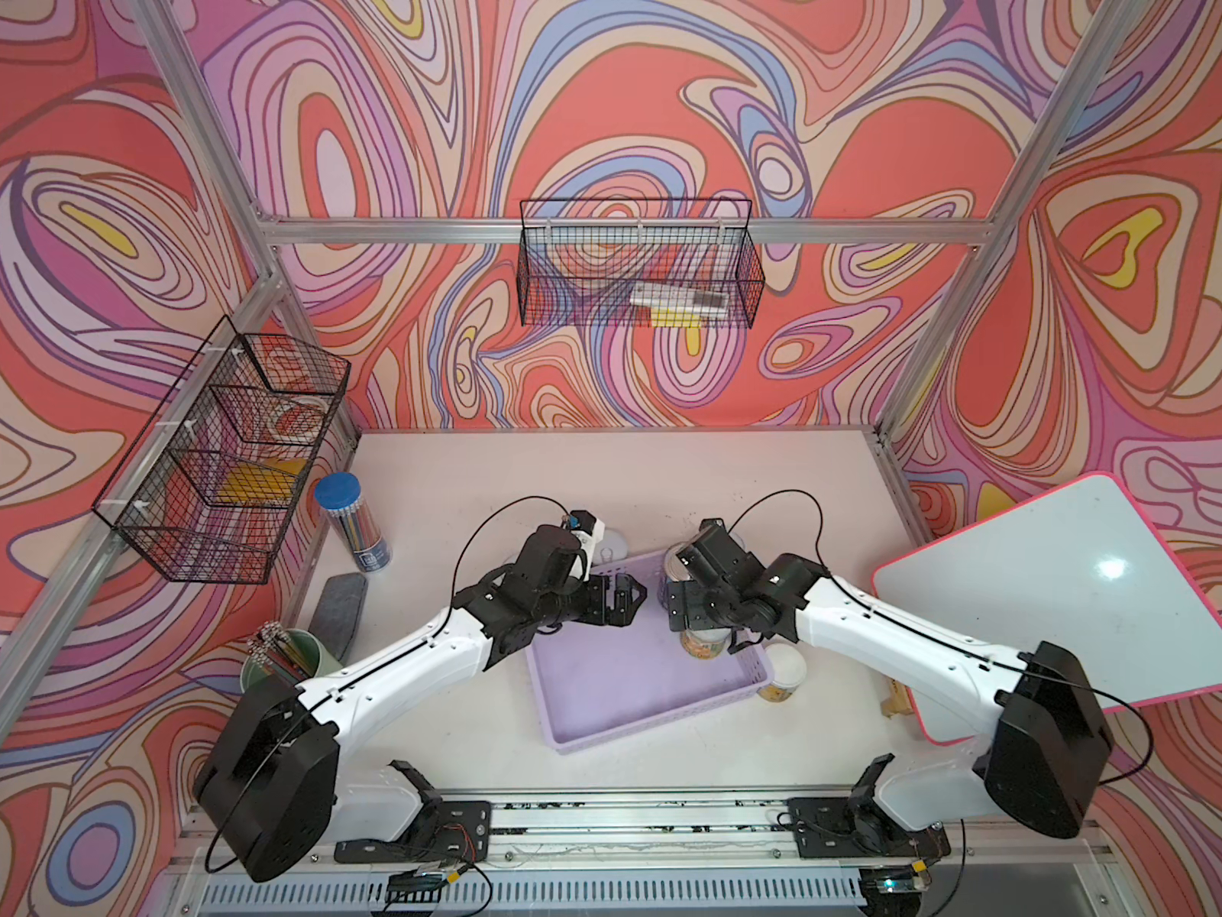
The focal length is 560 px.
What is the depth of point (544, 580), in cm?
63.6
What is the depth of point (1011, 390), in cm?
89.3
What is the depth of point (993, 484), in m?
0.940
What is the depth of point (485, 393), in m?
1.192
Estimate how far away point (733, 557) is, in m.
0.641
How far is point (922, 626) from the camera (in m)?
0.501
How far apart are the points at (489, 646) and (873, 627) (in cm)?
36.9
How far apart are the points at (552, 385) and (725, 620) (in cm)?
67.2
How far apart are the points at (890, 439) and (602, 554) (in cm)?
75.5
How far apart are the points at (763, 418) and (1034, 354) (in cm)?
49.8
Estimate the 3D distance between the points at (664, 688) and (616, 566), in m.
0.205
